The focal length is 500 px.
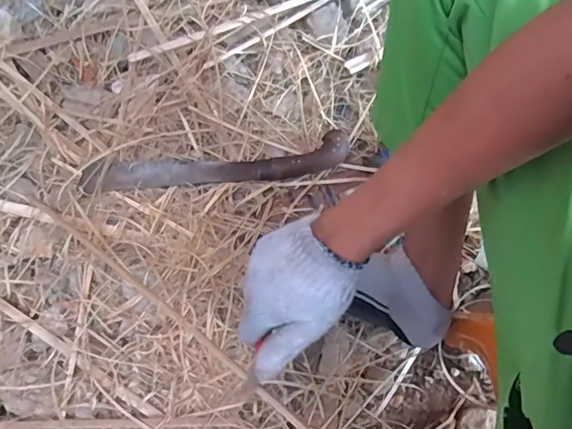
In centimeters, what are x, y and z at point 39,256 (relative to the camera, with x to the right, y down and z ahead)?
(-37.5, 6.3, 75.8)

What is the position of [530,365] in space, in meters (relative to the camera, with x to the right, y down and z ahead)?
(0.193, 0.119, 0.394)

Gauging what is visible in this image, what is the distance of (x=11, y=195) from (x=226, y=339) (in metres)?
0.40

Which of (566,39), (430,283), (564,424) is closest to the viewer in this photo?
(566,39)

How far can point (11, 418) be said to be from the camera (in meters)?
0.68

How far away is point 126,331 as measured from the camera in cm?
71.8

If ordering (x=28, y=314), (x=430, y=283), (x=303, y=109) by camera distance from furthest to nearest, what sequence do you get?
(x=303, y=109) > (x=28, y=314) > (x=430, y=283)

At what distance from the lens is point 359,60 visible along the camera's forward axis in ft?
2.60

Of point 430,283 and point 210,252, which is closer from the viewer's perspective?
point 430,283

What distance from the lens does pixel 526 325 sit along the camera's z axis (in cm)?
40.7

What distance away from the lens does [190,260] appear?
710mm

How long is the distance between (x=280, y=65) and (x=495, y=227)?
1.634ft

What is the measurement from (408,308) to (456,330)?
0.09 m

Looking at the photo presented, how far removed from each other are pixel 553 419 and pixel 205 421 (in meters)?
0.46

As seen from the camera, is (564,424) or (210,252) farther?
(210,252)

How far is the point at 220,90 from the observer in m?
0.79

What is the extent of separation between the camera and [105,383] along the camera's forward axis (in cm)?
69.4

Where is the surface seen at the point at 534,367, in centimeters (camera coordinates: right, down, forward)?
(19.5, 12.1, 39.2)

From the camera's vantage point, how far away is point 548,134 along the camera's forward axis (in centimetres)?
35.1

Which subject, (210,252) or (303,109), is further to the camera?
(303,109)

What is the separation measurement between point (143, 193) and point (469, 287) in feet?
1.64

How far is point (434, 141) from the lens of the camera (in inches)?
14.52

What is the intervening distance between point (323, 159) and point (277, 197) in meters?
0.09
